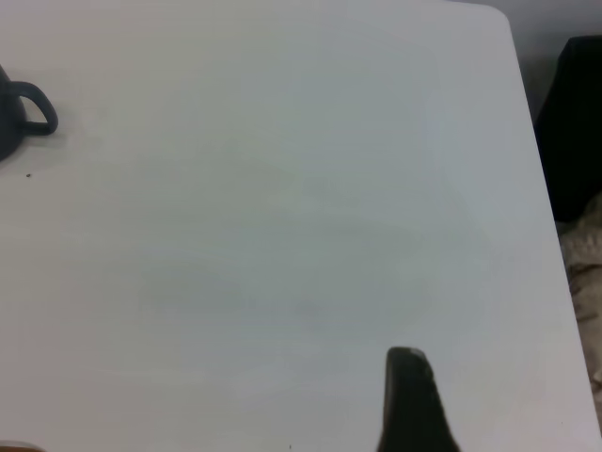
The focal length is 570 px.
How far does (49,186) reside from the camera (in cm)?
55.6

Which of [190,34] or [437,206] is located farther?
[190,34]

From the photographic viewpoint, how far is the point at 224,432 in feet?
1.495

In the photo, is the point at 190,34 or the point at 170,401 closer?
the point at 170,401

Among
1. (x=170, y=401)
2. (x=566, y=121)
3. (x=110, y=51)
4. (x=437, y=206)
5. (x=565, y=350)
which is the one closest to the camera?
(x=170, y=401)

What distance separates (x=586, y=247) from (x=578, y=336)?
0.165 meters

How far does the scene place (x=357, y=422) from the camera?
0.468m

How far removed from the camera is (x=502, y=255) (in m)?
0.561

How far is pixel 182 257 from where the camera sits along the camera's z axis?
53.0 cm

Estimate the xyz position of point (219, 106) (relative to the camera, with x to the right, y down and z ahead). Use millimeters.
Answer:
(-83, -135, 625)

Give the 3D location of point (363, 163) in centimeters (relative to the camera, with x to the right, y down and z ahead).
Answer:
(7.1, -7.1, 60.3)

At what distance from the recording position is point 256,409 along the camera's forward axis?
1.531ft

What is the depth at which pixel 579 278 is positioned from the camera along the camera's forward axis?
25.21 inches

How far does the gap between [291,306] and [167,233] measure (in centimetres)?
13.7

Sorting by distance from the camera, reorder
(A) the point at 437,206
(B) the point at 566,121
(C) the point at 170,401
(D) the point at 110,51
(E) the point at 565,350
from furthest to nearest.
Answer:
(B) the point at 566,121 > (D) the point at 110,51 > (A) the point at 437,206 > (E) the point at 565,350 > (C) the point at 170,401

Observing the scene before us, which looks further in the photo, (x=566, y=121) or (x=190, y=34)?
(x=566, y=121)

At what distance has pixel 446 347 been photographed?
0.507 meters

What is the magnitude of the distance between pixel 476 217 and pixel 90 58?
45.3 cm

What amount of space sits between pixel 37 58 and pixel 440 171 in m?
0.458

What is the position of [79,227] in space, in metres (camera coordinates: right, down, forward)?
(-0.202, -0.003, 0.537)

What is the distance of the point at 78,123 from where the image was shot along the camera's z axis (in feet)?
1.960

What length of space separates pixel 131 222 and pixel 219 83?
199 mm

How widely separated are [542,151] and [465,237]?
40.8 cm
